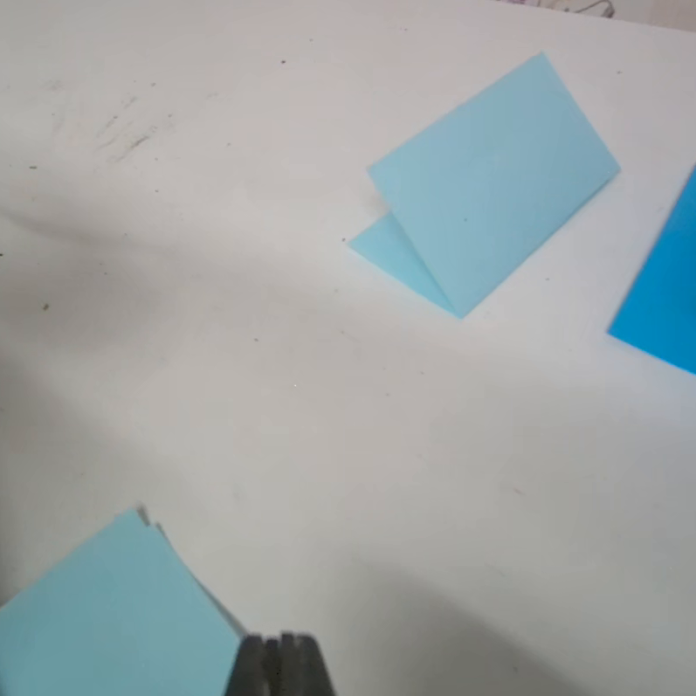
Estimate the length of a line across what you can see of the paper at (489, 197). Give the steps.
Physical size: about 6.3 cm
Edges: (427, 128), (536, 248)
Size in the image = sqrt((536 - 427)^2 + (248 - 128)^2) = 162 px
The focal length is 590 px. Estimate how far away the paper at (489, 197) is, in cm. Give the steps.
Distance from the camera = focal length * physical size / size in the image = 590 * 6.3 / 162 = 22.9 cm
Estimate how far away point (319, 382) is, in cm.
20.3
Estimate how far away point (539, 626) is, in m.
0.148
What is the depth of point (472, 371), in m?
0.201
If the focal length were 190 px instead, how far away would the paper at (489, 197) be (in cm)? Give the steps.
Distance from the camera = focal length * physical size / size in the image = 190 * 6.3 / 162 = 7.4 cm
